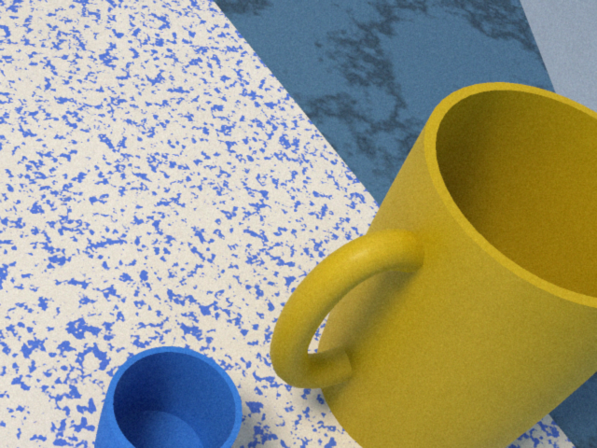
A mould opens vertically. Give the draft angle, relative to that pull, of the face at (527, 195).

about 1 deg

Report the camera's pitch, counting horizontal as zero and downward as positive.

about 46 deg

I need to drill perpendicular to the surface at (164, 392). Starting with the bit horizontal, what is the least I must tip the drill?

about 3 deg

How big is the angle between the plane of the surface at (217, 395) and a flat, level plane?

about 89 deg

